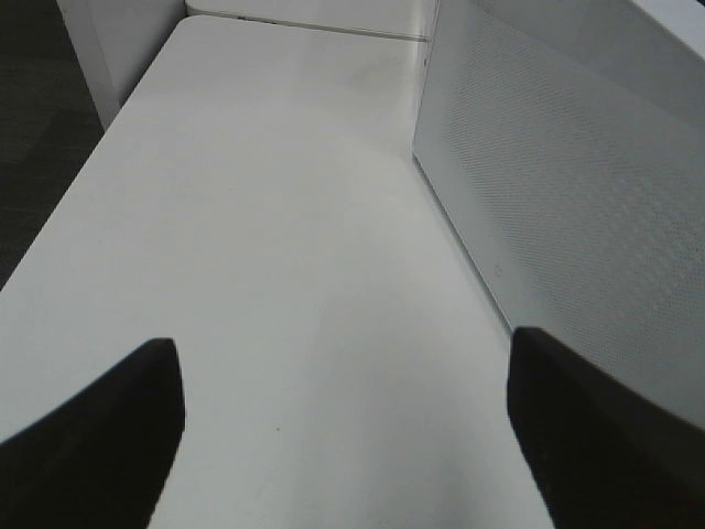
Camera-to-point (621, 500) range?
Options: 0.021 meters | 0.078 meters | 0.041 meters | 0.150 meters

0.078 meters

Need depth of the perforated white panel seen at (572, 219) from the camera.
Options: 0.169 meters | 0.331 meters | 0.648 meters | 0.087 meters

0.331 meters

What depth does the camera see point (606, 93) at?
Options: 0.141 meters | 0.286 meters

0.286 meters

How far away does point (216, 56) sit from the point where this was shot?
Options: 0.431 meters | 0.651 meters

0.651 meters

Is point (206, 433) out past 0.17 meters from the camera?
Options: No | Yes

Yes

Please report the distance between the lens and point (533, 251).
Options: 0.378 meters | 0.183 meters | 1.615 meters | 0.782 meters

0.378 meters

